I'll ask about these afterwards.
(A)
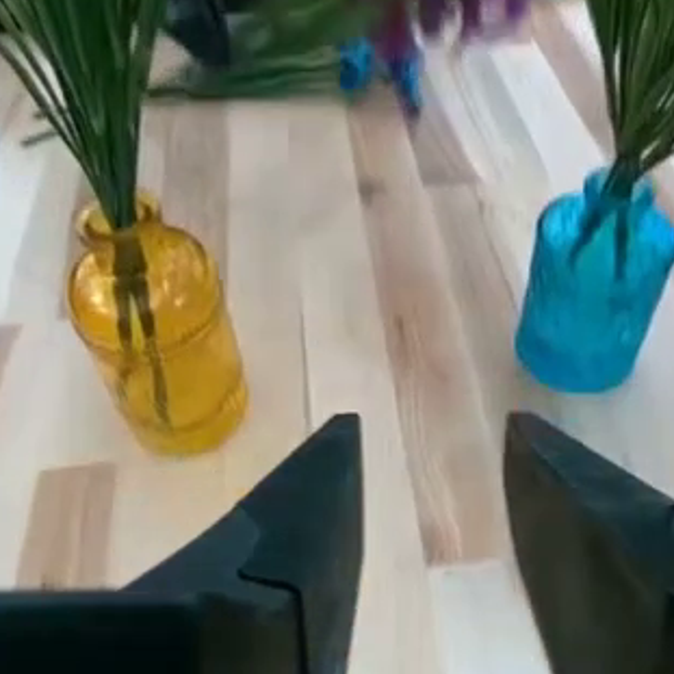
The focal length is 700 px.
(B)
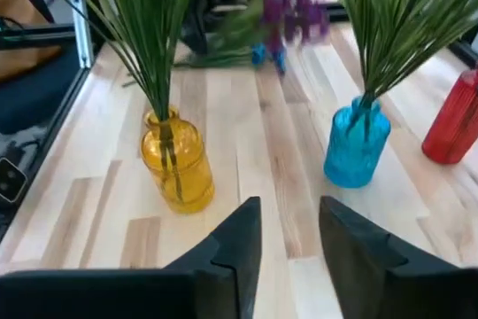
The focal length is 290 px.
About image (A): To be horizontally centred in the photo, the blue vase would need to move left.
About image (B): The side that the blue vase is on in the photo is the right.
